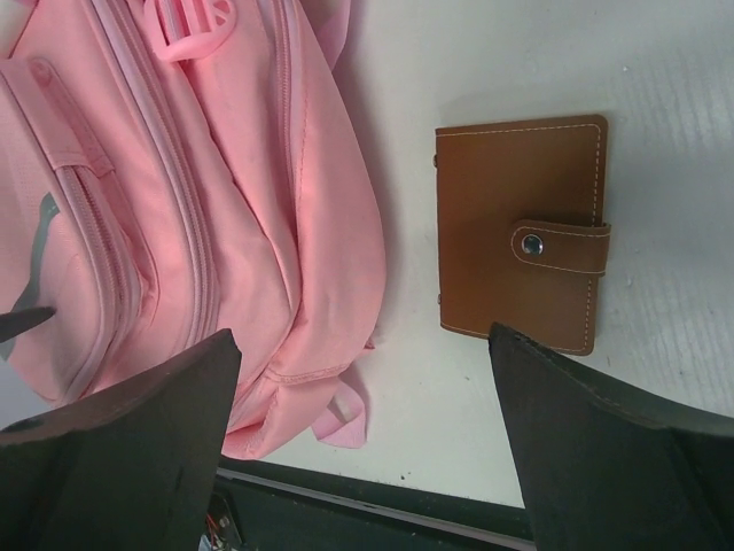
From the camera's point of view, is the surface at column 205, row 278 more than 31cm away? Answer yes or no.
no
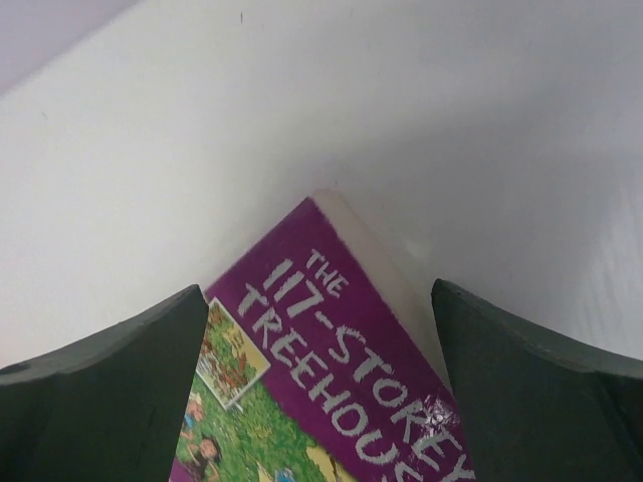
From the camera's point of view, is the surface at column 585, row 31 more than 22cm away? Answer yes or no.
no
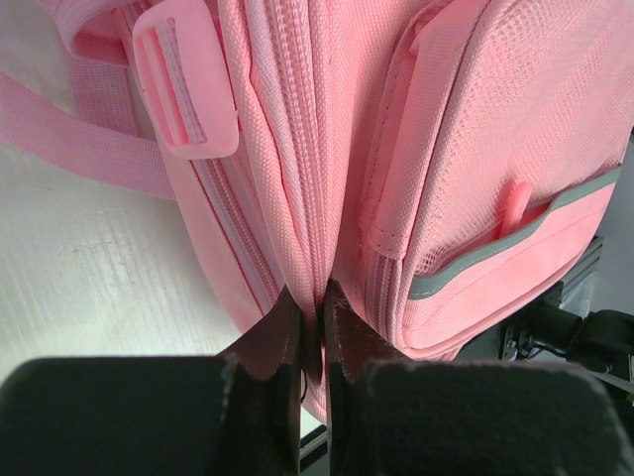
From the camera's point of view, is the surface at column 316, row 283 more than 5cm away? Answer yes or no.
yes
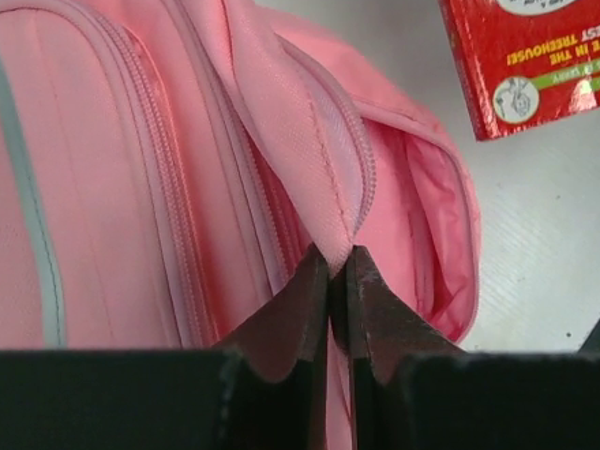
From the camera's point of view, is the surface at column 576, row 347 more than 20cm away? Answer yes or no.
yes
